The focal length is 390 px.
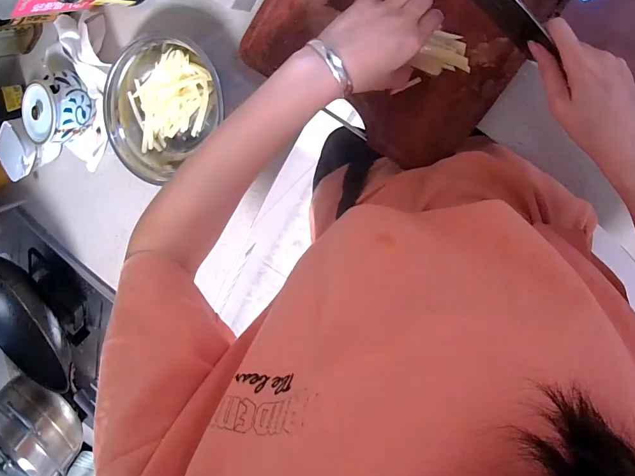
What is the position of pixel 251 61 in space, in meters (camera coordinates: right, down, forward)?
(-0.077, -0.195, 0.402)

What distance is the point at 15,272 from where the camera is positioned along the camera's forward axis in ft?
1.851

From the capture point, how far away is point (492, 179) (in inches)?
13.53

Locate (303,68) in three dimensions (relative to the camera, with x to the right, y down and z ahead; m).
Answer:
(-0.012, -0.125, 0.274)

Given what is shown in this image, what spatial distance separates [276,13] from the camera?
14.46 inches

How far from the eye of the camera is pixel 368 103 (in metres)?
0.389

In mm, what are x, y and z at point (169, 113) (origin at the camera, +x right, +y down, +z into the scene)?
(-193, -156, 461)

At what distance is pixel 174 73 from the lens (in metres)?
0.433

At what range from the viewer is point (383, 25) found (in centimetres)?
28.1

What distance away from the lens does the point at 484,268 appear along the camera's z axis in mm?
226

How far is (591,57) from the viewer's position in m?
0.197

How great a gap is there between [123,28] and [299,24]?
27.1cm

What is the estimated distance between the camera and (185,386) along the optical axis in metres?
0.231
